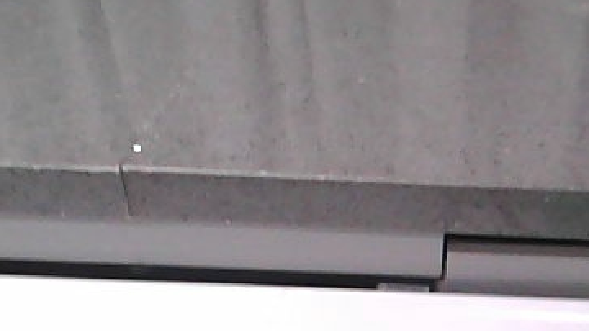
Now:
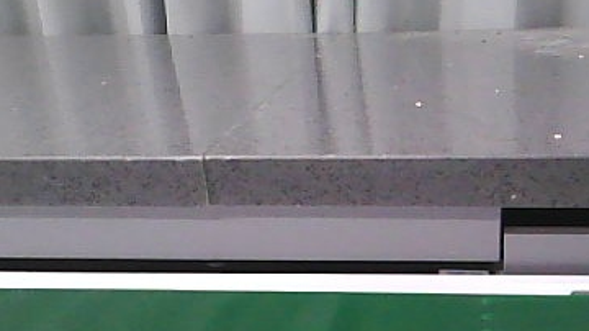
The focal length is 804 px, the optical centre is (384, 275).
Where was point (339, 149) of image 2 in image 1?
[273, 162]
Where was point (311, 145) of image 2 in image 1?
[242, 152]
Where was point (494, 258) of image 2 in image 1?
[436, 273]
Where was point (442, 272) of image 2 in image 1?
[381, 288]
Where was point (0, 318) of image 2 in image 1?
out of view
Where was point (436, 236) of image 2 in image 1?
[375, 251]
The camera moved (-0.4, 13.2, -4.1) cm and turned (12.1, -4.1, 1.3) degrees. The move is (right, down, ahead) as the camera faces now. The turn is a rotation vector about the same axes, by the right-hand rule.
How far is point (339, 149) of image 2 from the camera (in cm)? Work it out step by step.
In image 1: (273, 162)
Lens distortion: small
With the camera's turn undone = (273, 162) rotated by (-12.1, 4.1, -1.3) degrees = (331, 335)
Disparity in y = 335 - 149 = 186 px
Pixels from centre = 335 - 275 = 60 px
Depth = (focal length × move down - pixels from centre × move ahead) / disparity = (804 × 13.2 - 60 × (-4.1)) / 186 = (10612.8 - (-246)) / 186 = 10858.8 / 186 = 58.4 cm
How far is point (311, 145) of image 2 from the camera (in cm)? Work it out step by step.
In image 1: (242, 152)
Lens distortion: small
With the camera's turn undone = (242, 152) rotated by (-12.1, 4.1, -1.3) degrees = (301, 326)
Disparity in y = 326 - 145 = 181 px
Pixels from centre = 326 - 275 = 51 px
Depth = (focal length × move down - pixels from centre × move ahead) / disparity = (804 × 13.2 - 51 × (-4.1)) / 181 = (10612.8 - (-209.1)) / 181 = 10821.9 / 181 = 59.8 cm
